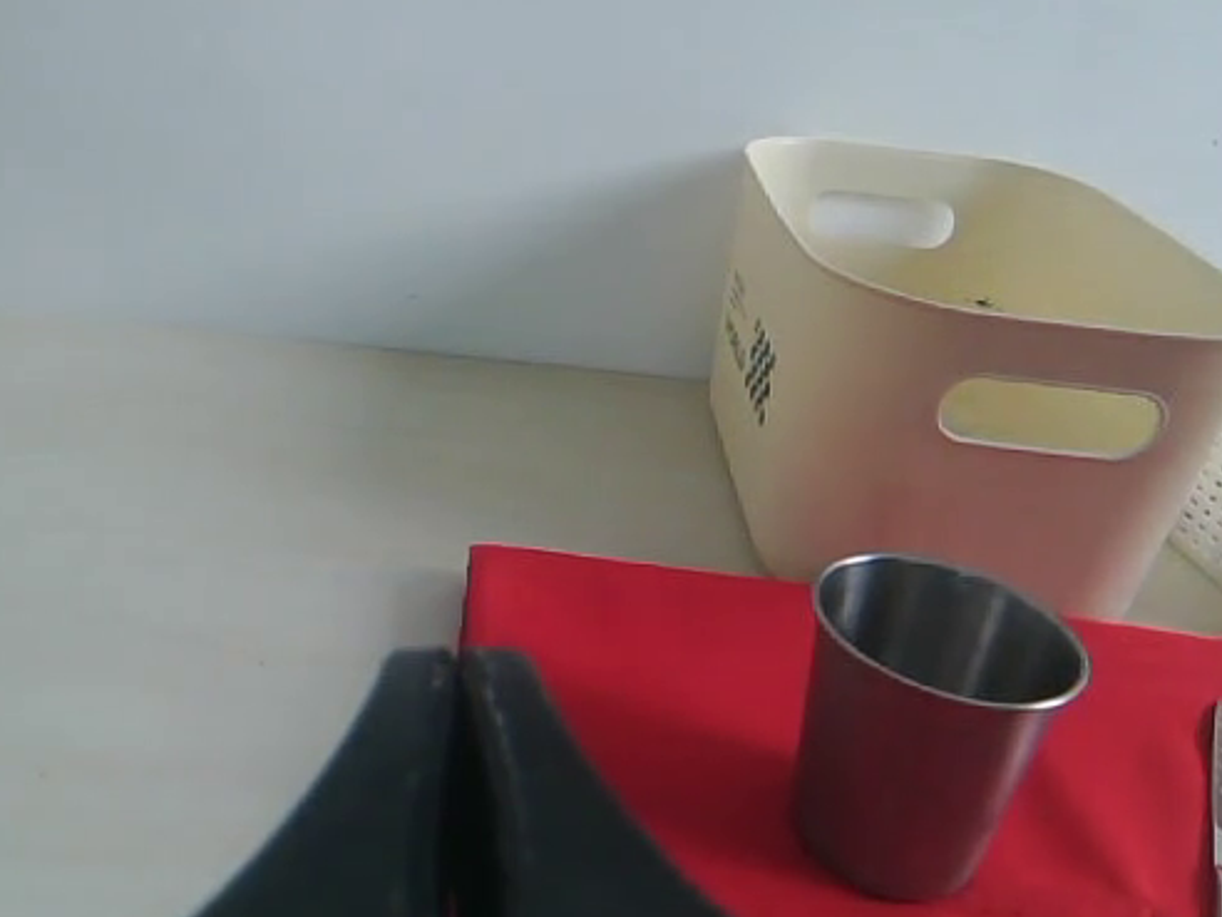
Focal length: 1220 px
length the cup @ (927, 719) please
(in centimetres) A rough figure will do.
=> 10
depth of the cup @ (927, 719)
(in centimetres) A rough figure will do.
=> 33
